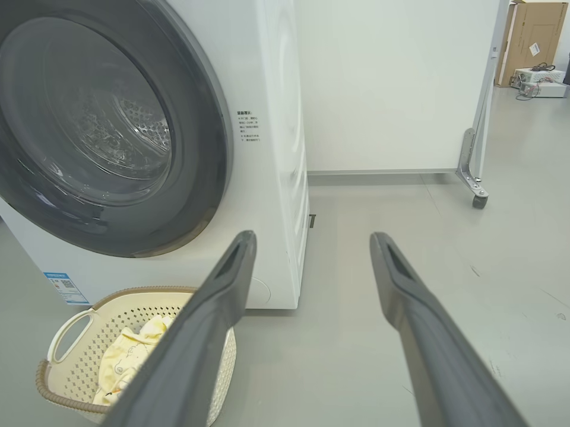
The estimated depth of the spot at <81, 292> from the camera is 68.1 cm.
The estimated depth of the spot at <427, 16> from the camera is 80.8 cm.
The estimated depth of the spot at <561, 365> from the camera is 49.7 cm.
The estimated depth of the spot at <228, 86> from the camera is 39.1 cm.
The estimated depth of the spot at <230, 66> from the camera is 37.7 cm.
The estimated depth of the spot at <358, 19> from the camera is 83.8 cm.
